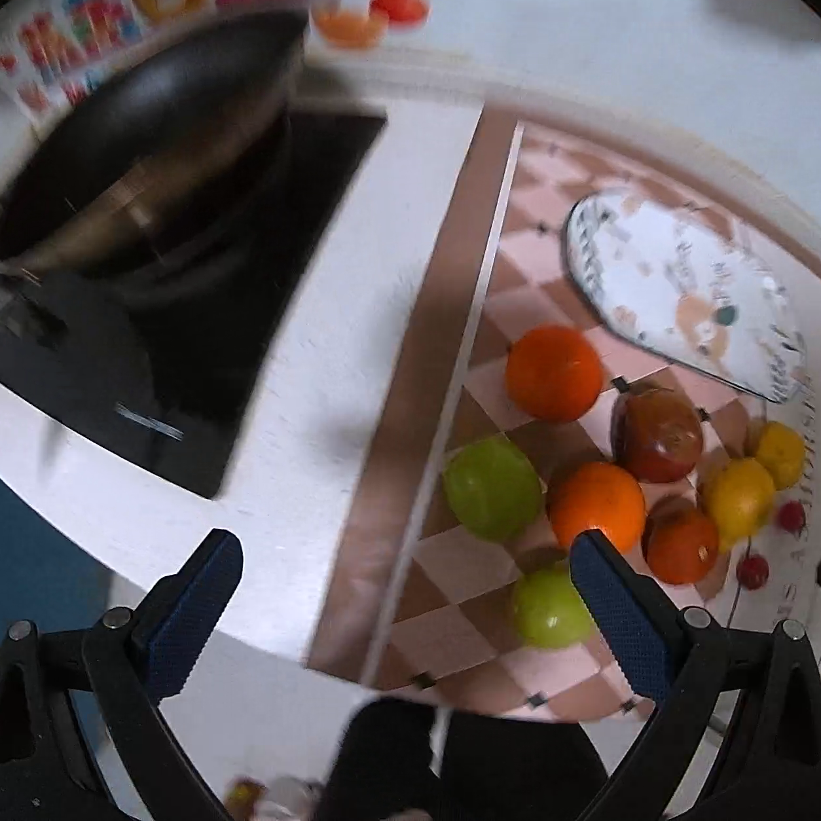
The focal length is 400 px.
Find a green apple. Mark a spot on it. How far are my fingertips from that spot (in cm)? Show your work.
Where the fingertips would meet: pixel (403, 519), depth ~ 13.1 cm
Green apple: pixel (493, 491), depth ~ 21.6 cm
Ahead = object depth - fingertip depth = 21.6 - 13.1 = 8.5 cm
Right of the fingertips ~ 5.0 cm
Down from the fingertips ~ 0.8 cm
Straight-line distance = sqrt(ahead**2 + right**2 + down**2) = sqrt(8.5**2 + 5.0**2 + 0.8**2) = 9.9 cm
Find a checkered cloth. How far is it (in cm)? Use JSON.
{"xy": [454, 647], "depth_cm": 23.3}
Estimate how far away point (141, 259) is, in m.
0.22
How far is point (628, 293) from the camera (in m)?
0.28
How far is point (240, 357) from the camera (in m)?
0.28
